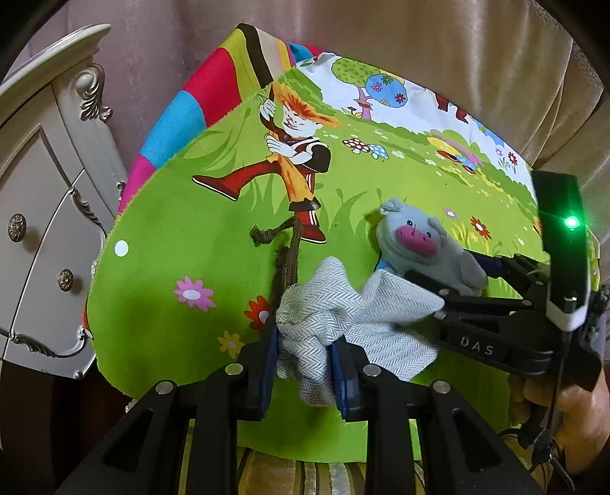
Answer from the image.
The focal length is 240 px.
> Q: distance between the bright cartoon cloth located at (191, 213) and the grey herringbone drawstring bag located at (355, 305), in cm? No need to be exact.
It comes to 12 cm.
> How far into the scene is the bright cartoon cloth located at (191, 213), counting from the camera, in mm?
Roughly 146 mm.
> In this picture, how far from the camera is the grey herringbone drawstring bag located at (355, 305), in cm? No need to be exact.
That's 10 cm.
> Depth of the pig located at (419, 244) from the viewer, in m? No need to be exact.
I'd estimate 0.17 m.
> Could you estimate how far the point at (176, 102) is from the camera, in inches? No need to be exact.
Roughly 5 in from the viewpoint.
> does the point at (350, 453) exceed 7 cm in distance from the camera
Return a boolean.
True
